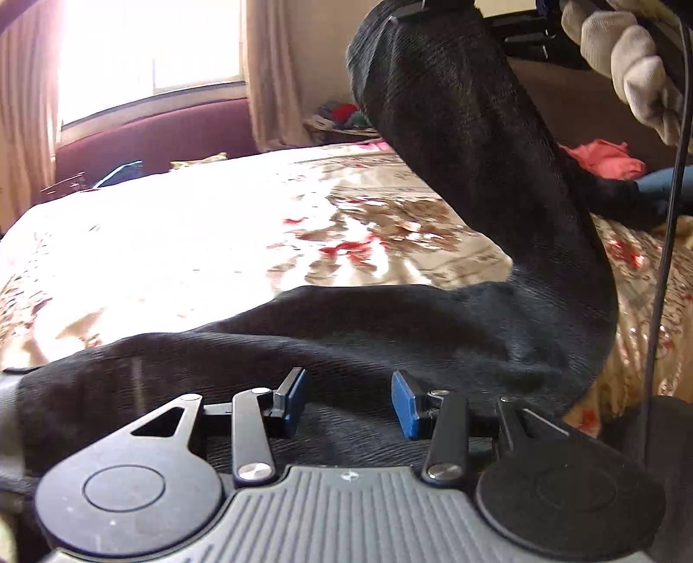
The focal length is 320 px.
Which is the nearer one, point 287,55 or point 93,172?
point 93,172

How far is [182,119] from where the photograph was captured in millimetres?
1669

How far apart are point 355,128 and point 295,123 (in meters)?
0.462

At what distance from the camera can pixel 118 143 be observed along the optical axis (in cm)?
149.0

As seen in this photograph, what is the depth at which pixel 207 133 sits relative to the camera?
1.769 m

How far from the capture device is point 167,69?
63.14 inches

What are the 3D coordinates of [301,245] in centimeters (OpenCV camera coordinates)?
(-6.2, -7.6, 44.3)

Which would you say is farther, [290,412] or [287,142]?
[287,142]

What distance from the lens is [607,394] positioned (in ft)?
0.772

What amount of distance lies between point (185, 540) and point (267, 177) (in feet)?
2.787

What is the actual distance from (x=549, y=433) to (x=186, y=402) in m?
0.107

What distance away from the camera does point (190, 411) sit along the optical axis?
8.2 centimetres

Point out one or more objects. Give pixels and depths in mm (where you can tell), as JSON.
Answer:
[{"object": "black pants", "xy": [328, 341]}, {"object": "floral bedspread", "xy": [195, 242], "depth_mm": 466}, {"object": "black cable", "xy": [672, 216]}]

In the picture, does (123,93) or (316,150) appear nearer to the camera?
(316,150)

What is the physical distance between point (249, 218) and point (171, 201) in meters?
0.285

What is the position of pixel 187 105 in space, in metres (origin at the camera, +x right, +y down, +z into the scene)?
(-1.079, -1.329, 1.711)

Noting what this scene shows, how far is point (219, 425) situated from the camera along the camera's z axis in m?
0.088

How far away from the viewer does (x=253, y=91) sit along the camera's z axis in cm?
171.6
